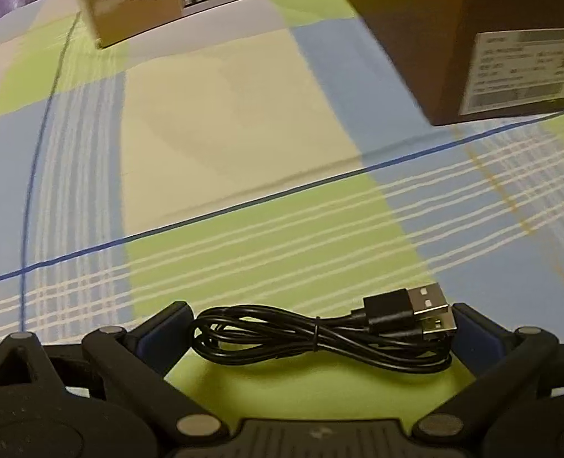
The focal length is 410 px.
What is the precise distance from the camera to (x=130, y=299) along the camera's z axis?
0.669ft

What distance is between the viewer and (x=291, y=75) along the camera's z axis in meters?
0.295

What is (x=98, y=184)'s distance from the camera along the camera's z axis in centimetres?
24.9

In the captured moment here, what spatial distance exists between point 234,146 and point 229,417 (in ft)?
0.530

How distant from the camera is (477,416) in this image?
61 millimetres

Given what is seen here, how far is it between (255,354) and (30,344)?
0.271 ft

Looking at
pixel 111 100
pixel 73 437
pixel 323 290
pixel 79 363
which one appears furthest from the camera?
pixel 111 100

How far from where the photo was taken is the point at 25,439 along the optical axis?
0.052 m

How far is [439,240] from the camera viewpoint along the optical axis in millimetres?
209

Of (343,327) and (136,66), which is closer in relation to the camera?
(343,327)

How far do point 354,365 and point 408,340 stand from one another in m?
0.051

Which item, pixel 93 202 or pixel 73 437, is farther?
pixel 93 202

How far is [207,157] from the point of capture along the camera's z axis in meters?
0.255

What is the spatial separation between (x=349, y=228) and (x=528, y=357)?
0.146m

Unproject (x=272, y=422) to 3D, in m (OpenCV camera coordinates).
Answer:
(-0.002, 0.032, 0.063)

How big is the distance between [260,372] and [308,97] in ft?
0.617

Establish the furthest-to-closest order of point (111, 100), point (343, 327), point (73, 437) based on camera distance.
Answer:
point (111, 100)
point (343, 327)
point (73, 437)

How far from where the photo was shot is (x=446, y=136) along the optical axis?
0.820 feet

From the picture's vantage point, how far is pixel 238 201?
0.234m

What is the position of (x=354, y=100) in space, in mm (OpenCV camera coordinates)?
(49, -90, 275)

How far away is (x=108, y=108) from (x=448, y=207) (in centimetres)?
25.3

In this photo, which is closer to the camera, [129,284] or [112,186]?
[129,284]

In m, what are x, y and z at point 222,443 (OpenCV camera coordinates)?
(-0.010, 0.035, 0.060)
